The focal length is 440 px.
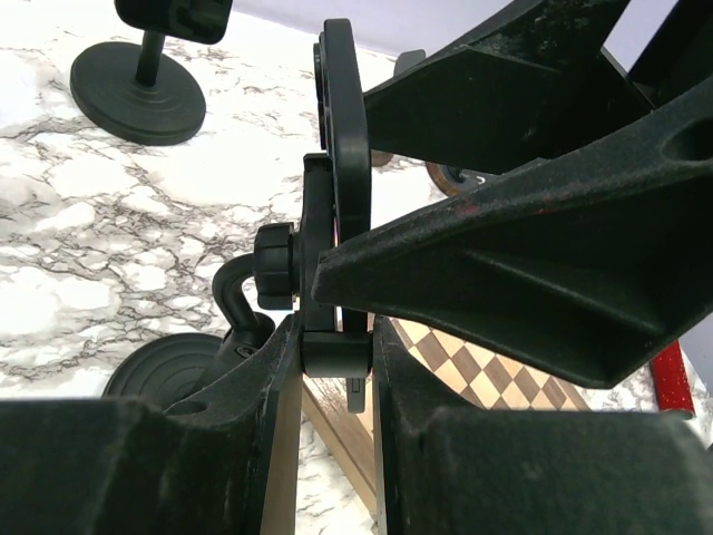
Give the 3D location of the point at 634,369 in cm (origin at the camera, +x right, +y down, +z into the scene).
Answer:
(6.6, 2.3, 10.4)

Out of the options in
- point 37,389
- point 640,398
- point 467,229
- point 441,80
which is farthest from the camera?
point 640,398

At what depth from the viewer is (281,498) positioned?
94mm

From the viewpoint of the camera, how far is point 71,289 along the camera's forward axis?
0.302 metres

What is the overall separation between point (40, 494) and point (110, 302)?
0.322 meters

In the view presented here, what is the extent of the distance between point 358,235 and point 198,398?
4.9 centimetres

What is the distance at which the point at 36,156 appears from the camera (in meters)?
0.331

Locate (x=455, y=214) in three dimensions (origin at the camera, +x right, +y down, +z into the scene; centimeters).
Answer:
(2.0, -1.2, 9.0)

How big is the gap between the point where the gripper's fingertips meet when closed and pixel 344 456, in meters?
0.220

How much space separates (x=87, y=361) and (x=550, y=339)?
29.3 centimetres

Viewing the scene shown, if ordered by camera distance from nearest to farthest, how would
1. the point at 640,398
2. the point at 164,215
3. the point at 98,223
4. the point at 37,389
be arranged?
the point at 37,389 < the point at 98,223 < the point at 164,215 < the point at 640,398

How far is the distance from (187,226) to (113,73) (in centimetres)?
15.4

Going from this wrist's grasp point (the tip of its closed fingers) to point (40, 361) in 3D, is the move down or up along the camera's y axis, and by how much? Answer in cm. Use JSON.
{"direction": "down", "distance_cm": 3.8}

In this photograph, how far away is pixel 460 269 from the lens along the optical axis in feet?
0.325

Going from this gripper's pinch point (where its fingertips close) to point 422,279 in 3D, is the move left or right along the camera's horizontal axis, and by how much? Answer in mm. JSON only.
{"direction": "right", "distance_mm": 21}

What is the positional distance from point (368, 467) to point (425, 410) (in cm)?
28.5

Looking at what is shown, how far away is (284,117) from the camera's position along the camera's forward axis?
49.7 centimetres

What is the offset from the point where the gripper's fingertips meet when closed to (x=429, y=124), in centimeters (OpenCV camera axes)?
(3.1, -7.2, 0.7)

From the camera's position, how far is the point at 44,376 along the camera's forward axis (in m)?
0.271

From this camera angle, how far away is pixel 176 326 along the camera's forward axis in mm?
328

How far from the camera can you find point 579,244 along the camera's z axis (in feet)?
0.300

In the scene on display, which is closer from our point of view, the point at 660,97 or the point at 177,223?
the point at 660,97

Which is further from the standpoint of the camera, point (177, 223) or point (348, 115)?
point (177, 223)

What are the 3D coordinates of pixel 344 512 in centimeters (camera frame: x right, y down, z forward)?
(-1.1, 18.1, 32.8)

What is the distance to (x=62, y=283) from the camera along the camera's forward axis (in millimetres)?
300

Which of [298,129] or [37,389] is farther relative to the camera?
[298,129]

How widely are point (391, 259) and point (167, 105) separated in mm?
382
